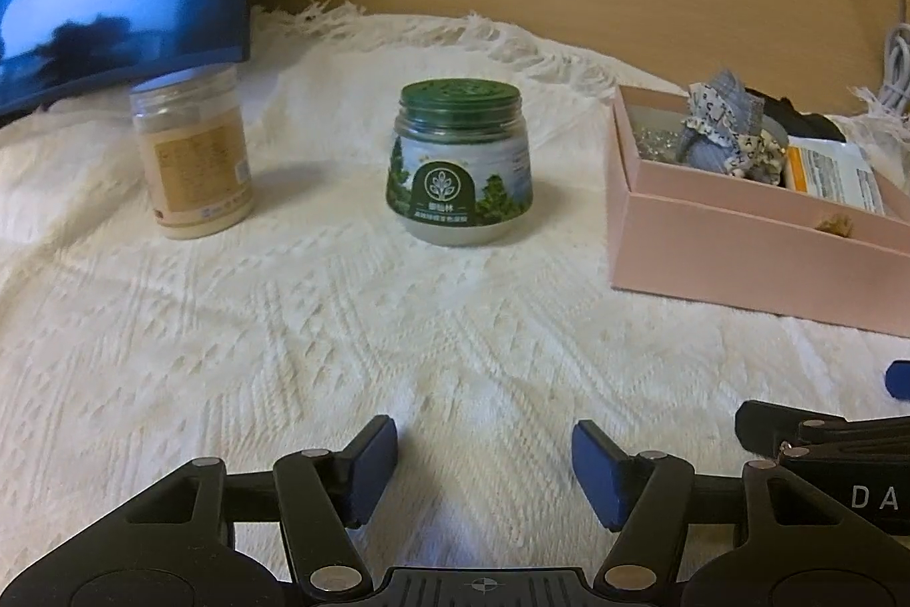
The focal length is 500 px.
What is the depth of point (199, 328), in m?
0.202
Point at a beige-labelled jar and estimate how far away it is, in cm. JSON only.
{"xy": [192, 153], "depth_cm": 24.0}
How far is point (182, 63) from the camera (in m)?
0.377
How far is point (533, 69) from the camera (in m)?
0.385
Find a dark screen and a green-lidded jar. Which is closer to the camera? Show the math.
Dark screen: pixel (114, 26), depth ≈ 36.5 cm
Green-lidded jar: pixel (459, 163), depth ≈ 23.8 cm
Compare the depths: 23.8 < 36.5
Answer: green-lidded jar
